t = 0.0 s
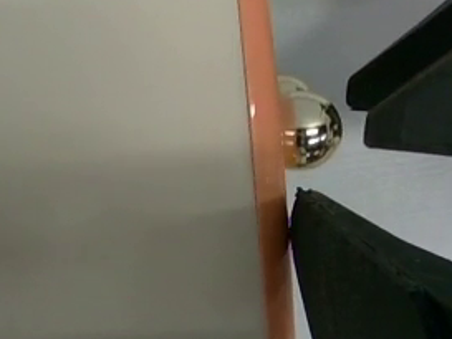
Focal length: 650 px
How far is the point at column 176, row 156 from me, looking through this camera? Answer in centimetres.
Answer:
The distance between the camera and the point at column 176, row 156 comes out to 13.5 centimetres.
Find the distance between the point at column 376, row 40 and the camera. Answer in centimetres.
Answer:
The estimated depth of the point at column 376, row 40 from the camera is 38.8 centimetres.
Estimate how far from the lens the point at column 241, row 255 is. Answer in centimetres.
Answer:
The z-distance from the camera to the point at column 241, row 255 is 14.1 centimetres.
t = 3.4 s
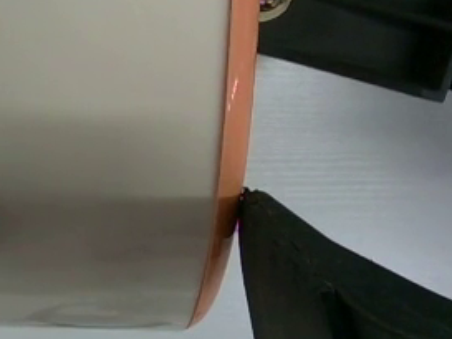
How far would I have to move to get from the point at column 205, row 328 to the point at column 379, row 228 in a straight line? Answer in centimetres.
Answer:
Between the point at column 205, row 328 and the point at column 379, row 228, the distance is 12.4 centimetres.
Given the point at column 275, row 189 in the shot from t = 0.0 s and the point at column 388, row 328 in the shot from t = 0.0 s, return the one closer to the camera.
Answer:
Looking at the point at column 275, row 189 in the shot from t = 0.0 s and the point at column 388, row 328 in the shot from t = 0.0 s, the camera sits closer to the point at column 388, row 328 in the shot from t = 0.0 s.
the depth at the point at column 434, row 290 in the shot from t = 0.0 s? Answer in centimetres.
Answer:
Looking through the camera, the point at column 434, row 290 in the shot from t = 0.0 s is about 9.2 centimetres away.
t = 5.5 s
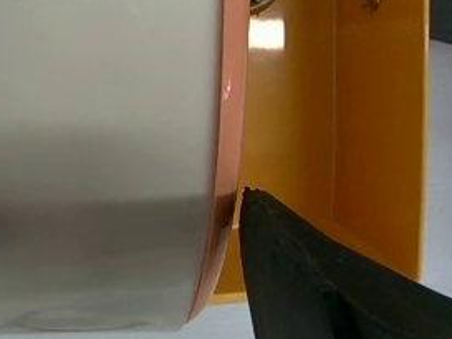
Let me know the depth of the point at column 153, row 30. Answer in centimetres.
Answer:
From the lens, the point at column 153, row 30 is about 12.4 centimetres away.
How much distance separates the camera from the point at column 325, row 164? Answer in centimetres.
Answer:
The z-distance from the camera to the point at column 325, row 164 is 30.6 centimetres.
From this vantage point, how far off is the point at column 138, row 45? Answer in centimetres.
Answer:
Measured from the camera, the point at column 138, row 45 is 12.4 centimetres away.
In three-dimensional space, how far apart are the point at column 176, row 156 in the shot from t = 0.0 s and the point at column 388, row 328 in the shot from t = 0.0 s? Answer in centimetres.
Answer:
Taking depth into account, the point at column 176, row 156 in the shot from t = 0.0 s and the point at column 388, row 328 in the shot from t = 0.0 s are 5.5 centimetres apart.
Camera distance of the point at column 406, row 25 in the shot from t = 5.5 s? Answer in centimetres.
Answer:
The range from the camera to the point at column 406, row 25 in the shot from t = 5.5 s is 24.0 centimetres.
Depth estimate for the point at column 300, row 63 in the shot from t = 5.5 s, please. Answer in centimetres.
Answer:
Seen from the camera, the point at column 300, row 63 in the shot from t = 5.5 s lies at a depth of 29.5 centimetres.
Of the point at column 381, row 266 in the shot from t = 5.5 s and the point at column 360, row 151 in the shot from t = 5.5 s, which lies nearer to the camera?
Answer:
Between the point at column 381, row 266 in the shot from t = 5.5 s and the point at column 360, row 151 in the shot from t = 5.5 s, the lens is nearest to the point at column 381, row 266 in the shot from t = 5.5 s.
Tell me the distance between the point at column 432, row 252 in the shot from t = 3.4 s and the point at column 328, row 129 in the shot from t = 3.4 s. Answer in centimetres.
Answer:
The distance from the point at column 432, row 252 in the shot from t = 3.4 s to the point at column 328, row 129 in the shot from t = 3.4 s is 10.6 centimetres.
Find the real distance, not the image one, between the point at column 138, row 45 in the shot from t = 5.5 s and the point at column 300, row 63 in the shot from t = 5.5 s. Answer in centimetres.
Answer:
The 3D distance between the point at column 138, row 45 in the shot from t = 5.5 s and the point at column 300, row 63 in the shot from t = 5.5 s comes to 17.9 centimetres.
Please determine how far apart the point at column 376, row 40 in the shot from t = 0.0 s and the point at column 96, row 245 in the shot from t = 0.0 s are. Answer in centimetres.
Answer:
The distance separating the point at column 376, row 40 in the shot from t = 0.0 s and the point at column 96, row 245 in the shot from t = 0.0 s is roughly 28.9 centimetres.
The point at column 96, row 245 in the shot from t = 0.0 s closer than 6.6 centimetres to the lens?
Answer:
no
